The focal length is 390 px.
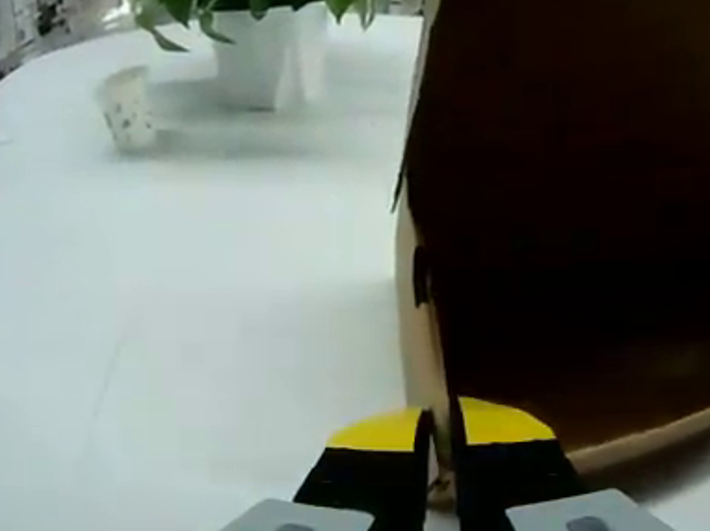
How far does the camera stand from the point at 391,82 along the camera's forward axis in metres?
0.496

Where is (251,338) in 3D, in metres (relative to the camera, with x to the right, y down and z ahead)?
(-0.065, 0.045, 0.235)

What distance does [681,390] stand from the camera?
0.174m

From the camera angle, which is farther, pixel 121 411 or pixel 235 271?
pixel 235 271

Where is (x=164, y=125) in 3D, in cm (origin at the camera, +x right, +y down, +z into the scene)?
(-24.6, -16.5, 43.0)

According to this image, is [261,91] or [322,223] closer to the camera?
[322,223]

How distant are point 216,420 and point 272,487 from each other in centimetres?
4.9

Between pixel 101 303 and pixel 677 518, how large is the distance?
1.320 feet

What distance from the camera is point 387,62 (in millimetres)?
558

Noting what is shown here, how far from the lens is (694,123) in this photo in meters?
0.149

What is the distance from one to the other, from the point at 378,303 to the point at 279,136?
0.767 ft

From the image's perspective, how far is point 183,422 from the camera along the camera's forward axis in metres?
0.198

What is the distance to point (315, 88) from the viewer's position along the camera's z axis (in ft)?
1.534

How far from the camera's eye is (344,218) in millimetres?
307

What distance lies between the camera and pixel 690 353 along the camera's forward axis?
188 millimetres

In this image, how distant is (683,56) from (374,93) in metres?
0.391

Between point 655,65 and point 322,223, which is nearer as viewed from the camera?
point 655,65
